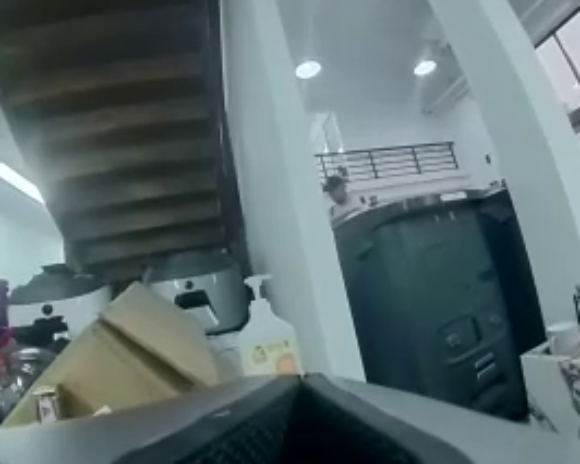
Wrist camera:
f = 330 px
camera depth of the spot at pixel <186, 153>	2.25 meters
distance camera to the spot at pixel <533, 120>	0.96 meters
depth of the spot at pixel <522, 349>	1.12 meters
the spot at pixel <53, 116> camera range	1.82 meters
camera depth of the spot at pixel <11, 316>	1.30 meters
larger camera distance the spot at pixel <35, 221> or the spot at pixel <249, 18>	the spot at pixel <35, 221>
